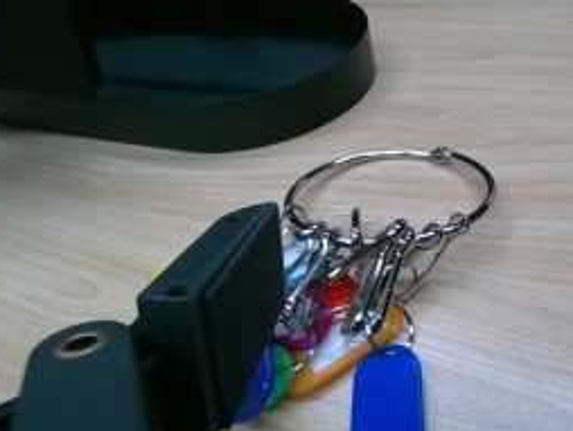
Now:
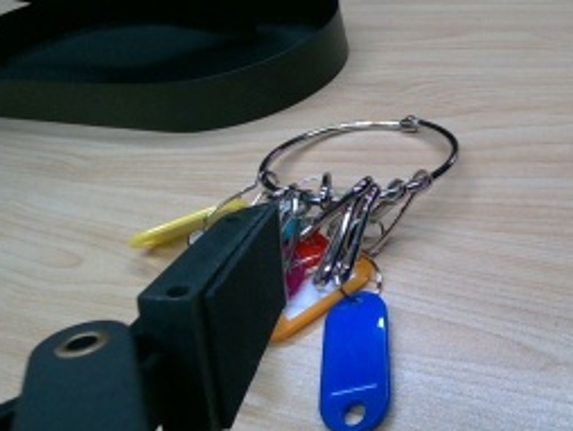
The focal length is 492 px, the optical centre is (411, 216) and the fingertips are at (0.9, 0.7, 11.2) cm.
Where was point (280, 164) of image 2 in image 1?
[306, 193]
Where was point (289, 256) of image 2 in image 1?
[317, 300]
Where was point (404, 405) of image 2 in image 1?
out of view
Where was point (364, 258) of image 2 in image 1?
[396, 306]
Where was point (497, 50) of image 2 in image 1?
[530, 76]
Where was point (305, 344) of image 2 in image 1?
[332, 400]
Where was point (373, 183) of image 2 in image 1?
[407, 227]
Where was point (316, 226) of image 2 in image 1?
[346, 268]
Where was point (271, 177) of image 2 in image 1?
[298, 211]
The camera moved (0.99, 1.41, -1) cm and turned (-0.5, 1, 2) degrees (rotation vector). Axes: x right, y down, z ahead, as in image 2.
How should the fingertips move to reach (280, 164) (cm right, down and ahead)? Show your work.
Same point in image 1: (306, 193)
Lens distortion: small
With the camera's turn undone = (306, 193) rotated by (0.5, -1, -2) degrees = (296, 192)
Disparity in y = 192 − 164 = 28 px
Pixels from centre = 192 − 216 = -24 px
Depth = (focal length × move down − pixels from centre × move ahead) / disparity = (492 × 1.41 − (-24) × (-1)) / 28 = (693.72 − 24) / 28 = 669.72 / 28 = 23.9 cm
Right of the camera = (x − centre x) × depth / focal length = (280 − 411) × 23.9 / 492 = -6.4 cm
Down from the camera = (y − centre y) × depth / focal length = (164 − 216) × 23.9 / 492 = -2.5 cm
From the fingertips = (right, down, depth) − fingertips = (-6.4, -2.5, 23.9) − (0.9, 0.7, 11.2) = (-7.3, -3.2, 12.7) cm
Between the fingers? no
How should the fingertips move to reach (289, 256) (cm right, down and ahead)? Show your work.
Same point in image 1: (317, 300)
Lens distortion: small
With the camera's turn undone = (317, 300) rotated by (0.5, -1, -2) degrees = (311, 299)
Disparity in y = 299 − 256 = 43 px
Pixels from centre = 299 − 216 = 83 px
Depth = (focal length × move down − pixels from centre × move ahead) / disparity = (492 × 1.41 − 83 × (-1)) / 43 = (693.72 − (-83)) / 43 = 776.72 / 43 = 18.1 cm
Right of the camera = (x − centre x) × depth / focal length = (289 − 411) × 18.1 / 492 = -4.5 cm
Down from the camera = (y − centre y) × depth / focal length = (256 − 216) × 18.1 / 492 = 1.5 cm
From the fingertips = (right, down, depth) − fingertips = (-4.5, 1.5, 18.1) − (0.9, 0.7, 11.2) = (-5.4, 0.8, 6.9) cm
Between the fingers? no
